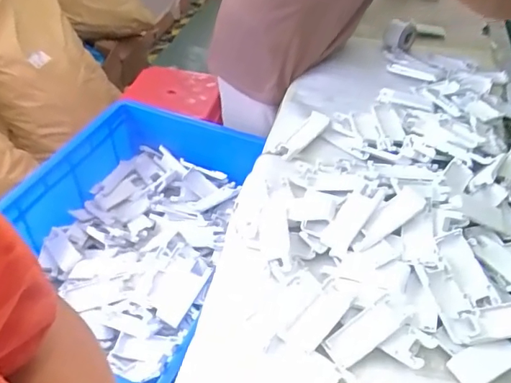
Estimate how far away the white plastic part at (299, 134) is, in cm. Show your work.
Opposite edges: (279, 155), (325, 115)
Actual span ~ 10.3 cm
Apparent span = sqrt((325 - 279)**2 + (155 - 115)**2) = 61 px
Focal length ~ 500 px
Depth = focal length * actual span / apparent span = 500 * 10.3 / 61 = 84.4 cm
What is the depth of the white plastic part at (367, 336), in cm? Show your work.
Opposite edges: (331, 359), (405, 300)
Actual span ~ 10.7 cm
Apparent span = sqrt((405 - 331)**2 + (359 - 300)**2) = 95 px
Depth = focal length * actual span / apparent span = 500 * 10.7 / 95 = 56.3 cm
